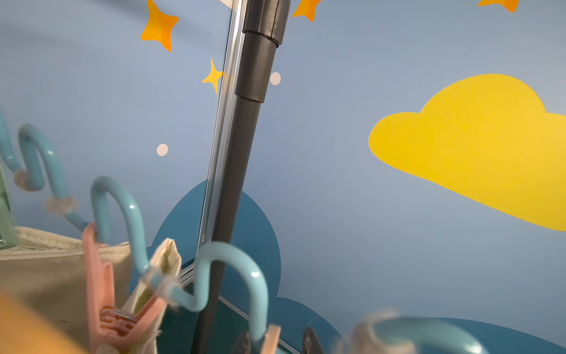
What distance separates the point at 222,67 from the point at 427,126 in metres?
0.419

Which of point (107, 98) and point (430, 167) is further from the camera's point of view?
point (430, 167)

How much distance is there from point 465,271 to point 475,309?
76mm

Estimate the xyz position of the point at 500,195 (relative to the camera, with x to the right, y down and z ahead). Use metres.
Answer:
(0.341, 0.028, 0.376)

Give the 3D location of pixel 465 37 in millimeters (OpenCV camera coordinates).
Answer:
(265, -188, 372)

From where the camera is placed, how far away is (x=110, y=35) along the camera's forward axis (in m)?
0.322

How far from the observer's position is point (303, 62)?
1.576ft

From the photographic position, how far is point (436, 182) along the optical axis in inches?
16.15

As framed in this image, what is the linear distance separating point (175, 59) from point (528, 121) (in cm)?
55.3

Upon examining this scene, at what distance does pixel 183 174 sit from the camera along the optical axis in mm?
527

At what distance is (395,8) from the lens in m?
0.405

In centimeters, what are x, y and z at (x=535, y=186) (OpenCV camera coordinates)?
(37.3, 1.5, 35.8)

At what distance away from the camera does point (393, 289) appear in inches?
18.55

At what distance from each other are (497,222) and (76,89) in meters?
0.642

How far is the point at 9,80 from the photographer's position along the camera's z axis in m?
0.245

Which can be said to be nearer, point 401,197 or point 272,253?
point 401,197

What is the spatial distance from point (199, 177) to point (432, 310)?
57.9cm

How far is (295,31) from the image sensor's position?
479 millimetres

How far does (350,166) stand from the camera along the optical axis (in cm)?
46.8

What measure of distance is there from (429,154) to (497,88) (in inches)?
4.53

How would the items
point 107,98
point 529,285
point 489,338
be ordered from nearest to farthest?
point 107,98
point 529,285
point 489,338

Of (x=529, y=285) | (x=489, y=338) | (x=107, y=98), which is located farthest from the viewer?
(x=489, y=338)

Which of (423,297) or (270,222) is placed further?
(270,222)
